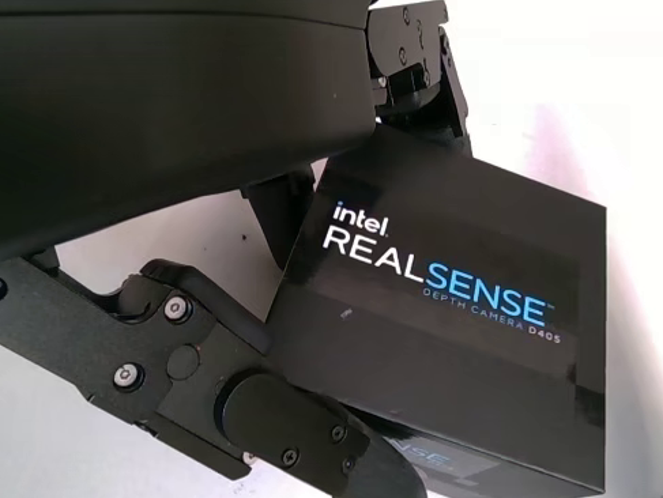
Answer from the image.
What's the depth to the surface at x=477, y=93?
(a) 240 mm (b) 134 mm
a
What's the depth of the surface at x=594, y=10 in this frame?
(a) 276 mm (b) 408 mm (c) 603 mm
a
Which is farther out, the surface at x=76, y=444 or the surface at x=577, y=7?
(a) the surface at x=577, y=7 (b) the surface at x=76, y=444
a
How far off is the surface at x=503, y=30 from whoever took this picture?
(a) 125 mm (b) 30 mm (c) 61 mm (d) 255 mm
d
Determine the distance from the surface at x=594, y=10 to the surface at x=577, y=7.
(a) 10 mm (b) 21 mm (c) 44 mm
a
